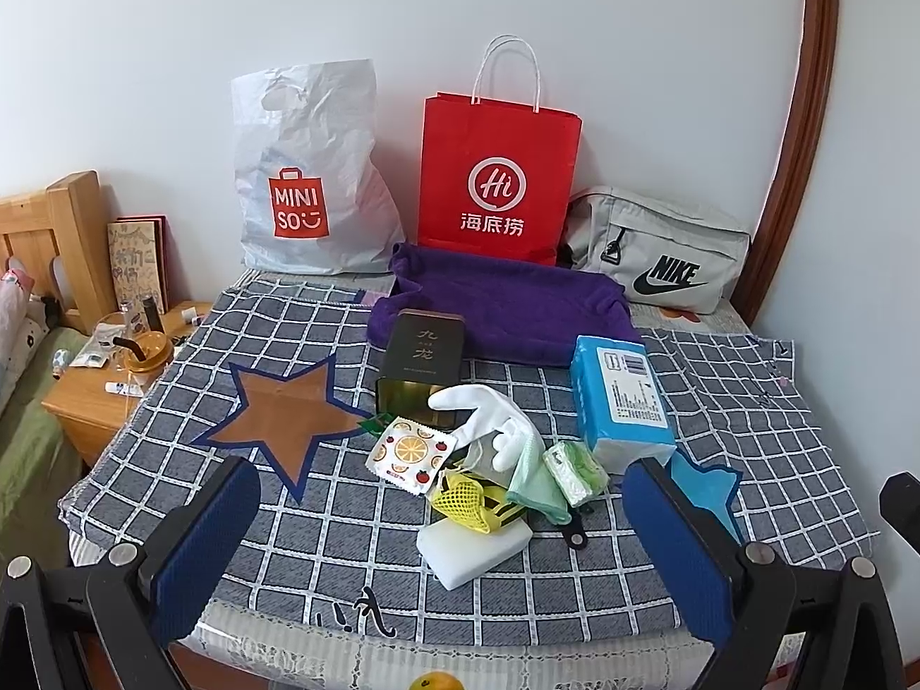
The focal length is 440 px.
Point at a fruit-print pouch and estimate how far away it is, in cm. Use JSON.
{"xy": [408, 456], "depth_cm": 36.9}
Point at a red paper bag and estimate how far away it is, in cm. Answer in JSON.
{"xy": [498, 164], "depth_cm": 59.2}
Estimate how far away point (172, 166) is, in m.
0.700
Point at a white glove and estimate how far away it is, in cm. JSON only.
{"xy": [498, 415], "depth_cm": 36.9}
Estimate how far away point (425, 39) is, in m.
0.583
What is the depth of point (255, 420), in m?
0.414
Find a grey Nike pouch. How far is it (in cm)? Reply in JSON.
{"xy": [674, 256], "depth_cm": 63.6}
